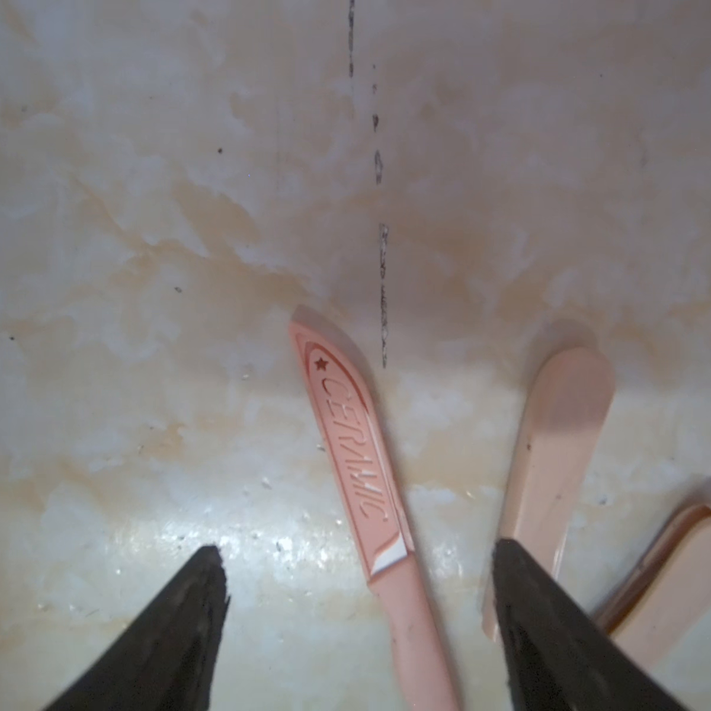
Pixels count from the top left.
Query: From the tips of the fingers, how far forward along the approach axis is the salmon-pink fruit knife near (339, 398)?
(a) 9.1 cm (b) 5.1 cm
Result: b
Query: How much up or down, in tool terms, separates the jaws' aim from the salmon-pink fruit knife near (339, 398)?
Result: 1.5 cm up
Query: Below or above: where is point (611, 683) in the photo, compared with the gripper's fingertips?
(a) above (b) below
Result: b
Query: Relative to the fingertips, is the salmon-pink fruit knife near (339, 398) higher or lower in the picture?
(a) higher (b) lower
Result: a
